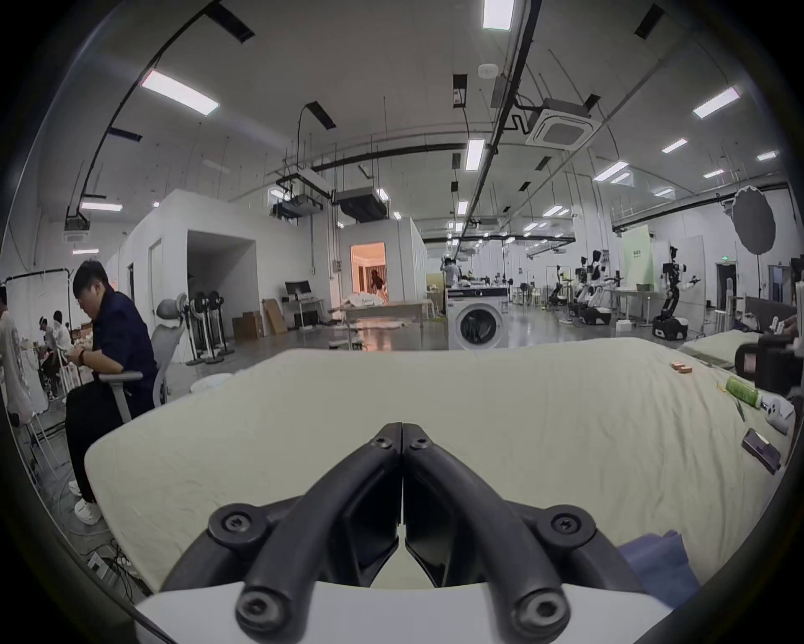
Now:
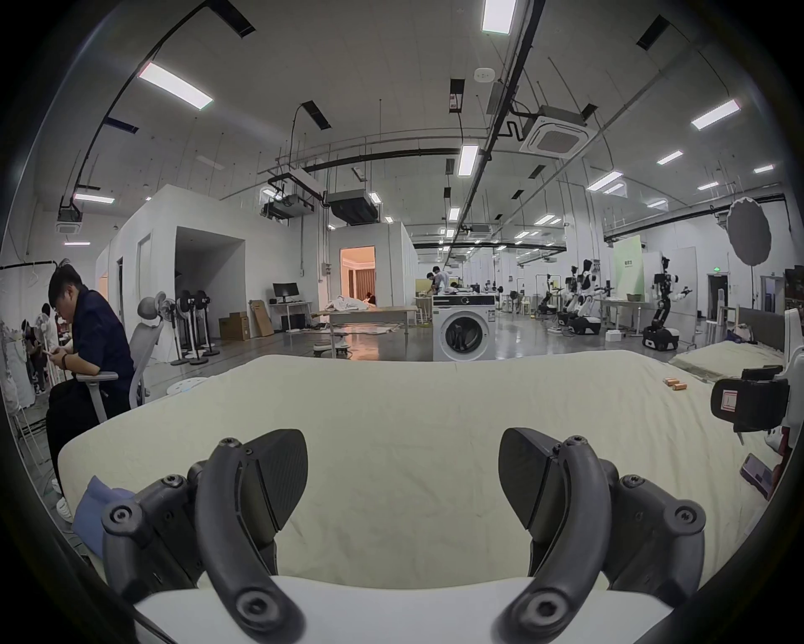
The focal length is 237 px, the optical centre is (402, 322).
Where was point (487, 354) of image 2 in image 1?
[501, 345]
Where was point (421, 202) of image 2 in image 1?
[428, 197]
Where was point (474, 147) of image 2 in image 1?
[480, 142]
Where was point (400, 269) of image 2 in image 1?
[410, 264]
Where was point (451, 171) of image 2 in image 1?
[458, 165]
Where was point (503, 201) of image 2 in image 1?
[510, 193]
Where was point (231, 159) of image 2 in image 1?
[237, 161]
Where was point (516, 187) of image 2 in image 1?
[523, 179]
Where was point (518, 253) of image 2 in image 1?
[527, 245]
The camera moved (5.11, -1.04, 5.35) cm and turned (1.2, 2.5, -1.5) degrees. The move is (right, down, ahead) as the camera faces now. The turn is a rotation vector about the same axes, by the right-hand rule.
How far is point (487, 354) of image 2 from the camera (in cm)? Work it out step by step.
In image 1: (501, 345)
Lens distortion: small
With the camera's turn undone = (501, 345) rotated by (-1.2, -2.5, 1.5) degrees = (489, 352)
Parallax in x = 489 - 487 = 2 px, too small to triangulate
Estimated depth ≈ 213.7 cm
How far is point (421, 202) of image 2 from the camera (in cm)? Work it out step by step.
In image 1: (428, 197)
Lens distortion: too large to triangulate
Estimated depth ≈ 828.2 cm
